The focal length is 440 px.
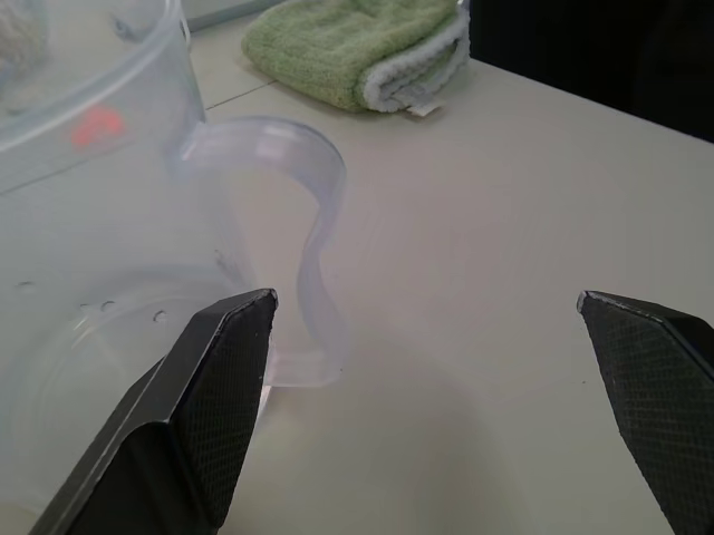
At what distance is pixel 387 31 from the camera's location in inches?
11.45

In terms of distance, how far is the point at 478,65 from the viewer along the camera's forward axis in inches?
12.99

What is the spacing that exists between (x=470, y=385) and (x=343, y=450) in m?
0.046

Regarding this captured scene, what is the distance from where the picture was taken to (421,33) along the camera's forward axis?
291 millimetres

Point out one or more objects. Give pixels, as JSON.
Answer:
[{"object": "clear plastic container", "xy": [102, 223]}]

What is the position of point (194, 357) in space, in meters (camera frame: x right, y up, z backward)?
(-0.024, -0.014, -0.065)

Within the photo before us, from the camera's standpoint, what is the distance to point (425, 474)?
122 millimetres

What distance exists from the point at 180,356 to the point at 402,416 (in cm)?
8.7

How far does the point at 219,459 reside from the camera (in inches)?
2.60

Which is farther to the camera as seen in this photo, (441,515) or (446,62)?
(446,62)

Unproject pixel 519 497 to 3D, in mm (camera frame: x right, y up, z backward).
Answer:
(44, -61, -114)

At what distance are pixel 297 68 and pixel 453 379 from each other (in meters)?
0.230

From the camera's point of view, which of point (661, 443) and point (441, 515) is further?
point (441, 515)

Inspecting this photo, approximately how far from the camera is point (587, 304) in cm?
9.5

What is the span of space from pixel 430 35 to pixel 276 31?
0.108 metres

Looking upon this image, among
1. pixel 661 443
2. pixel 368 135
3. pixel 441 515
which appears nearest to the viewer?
pixel 661 443

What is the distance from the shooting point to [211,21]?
0.379 meters

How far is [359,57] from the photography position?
26.9cm
